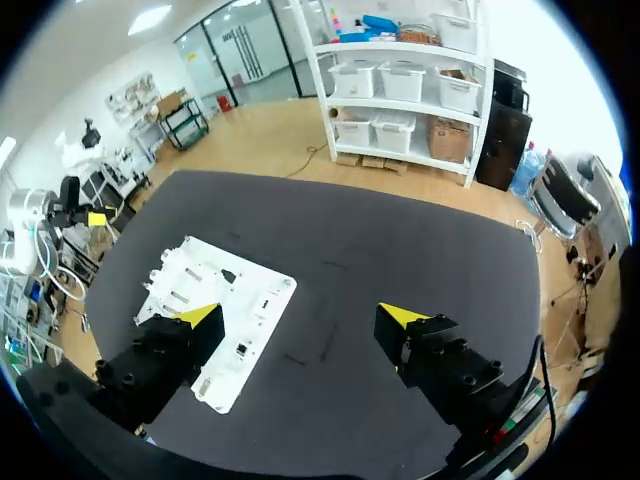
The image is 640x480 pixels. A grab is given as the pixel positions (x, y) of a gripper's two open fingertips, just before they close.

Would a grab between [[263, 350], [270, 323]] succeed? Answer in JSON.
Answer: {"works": false, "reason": "misses"}

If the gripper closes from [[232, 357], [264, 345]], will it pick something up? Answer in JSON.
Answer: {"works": true}

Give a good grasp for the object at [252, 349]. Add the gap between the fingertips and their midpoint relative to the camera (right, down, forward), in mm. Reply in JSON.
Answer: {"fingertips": [[246, 365], [251, 338]], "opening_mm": 43, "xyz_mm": [-87, 173, 267]}

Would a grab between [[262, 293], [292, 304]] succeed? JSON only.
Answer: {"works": true}

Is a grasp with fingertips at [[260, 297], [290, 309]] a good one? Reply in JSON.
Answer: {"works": true}

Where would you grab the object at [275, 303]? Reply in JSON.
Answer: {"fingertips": [[254, 304], [286, 323]]}

